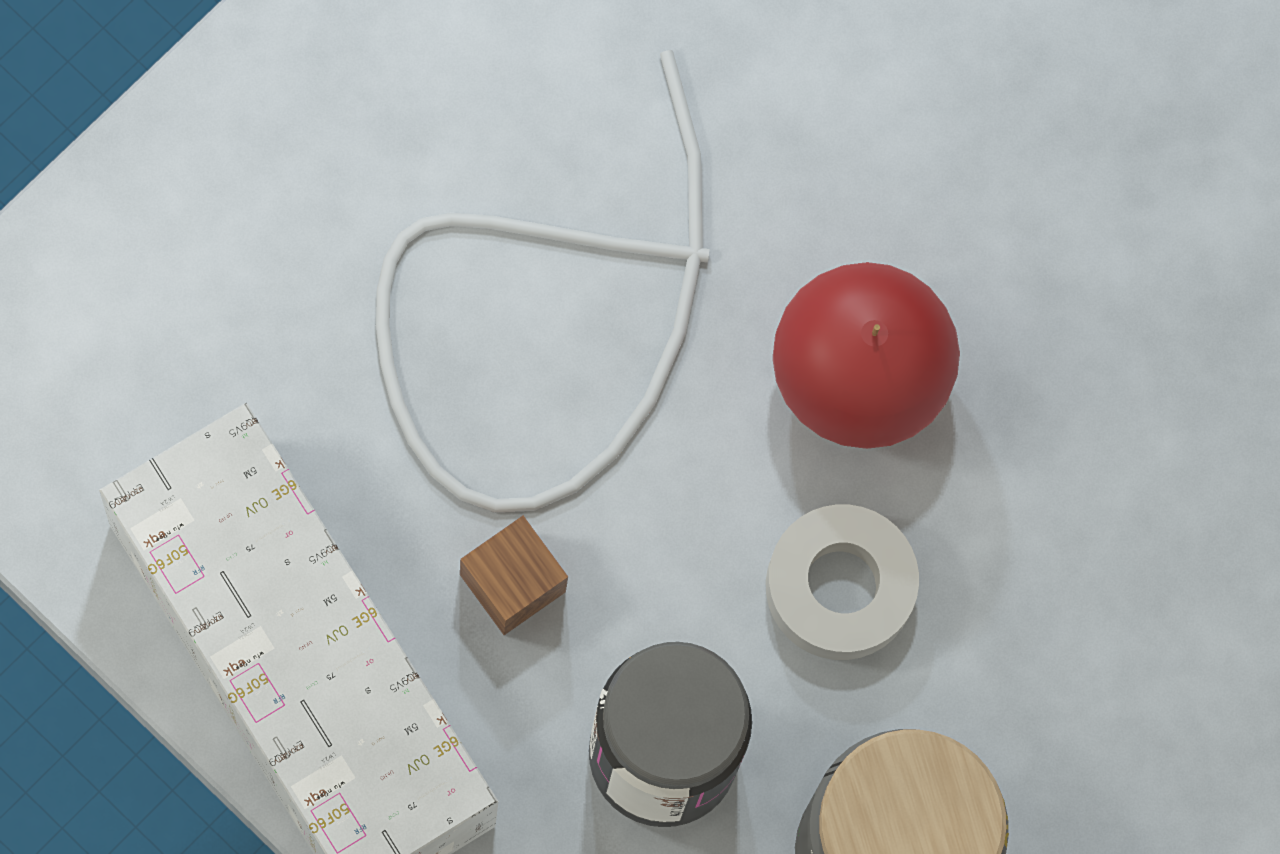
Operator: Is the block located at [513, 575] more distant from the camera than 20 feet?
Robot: Nope
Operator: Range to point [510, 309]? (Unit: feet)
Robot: 6.6
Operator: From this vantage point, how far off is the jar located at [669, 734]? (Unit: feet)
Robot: 6.1
